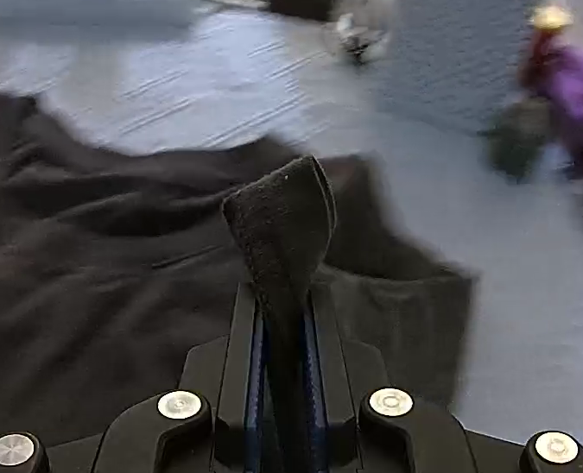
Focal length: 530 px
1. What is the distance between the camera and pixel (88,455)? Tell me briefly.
Estimated at 2.7 inches.
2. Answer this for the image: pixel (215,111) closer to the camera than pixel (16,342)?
No.
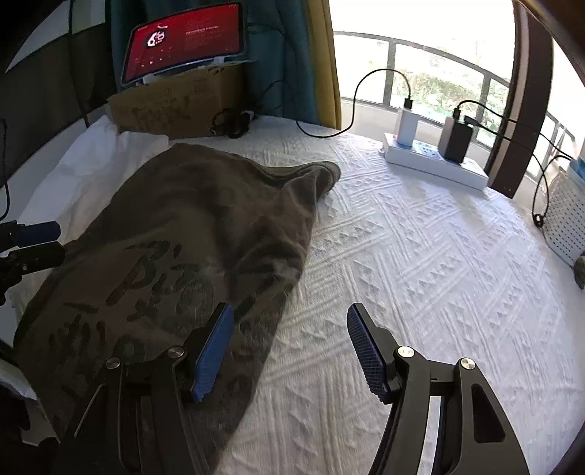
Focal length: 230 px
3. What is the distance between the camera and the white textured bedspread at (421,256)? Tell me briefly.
Estimated at 6.9 inches.
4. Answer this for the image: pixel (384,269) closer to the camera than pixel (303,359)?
No.
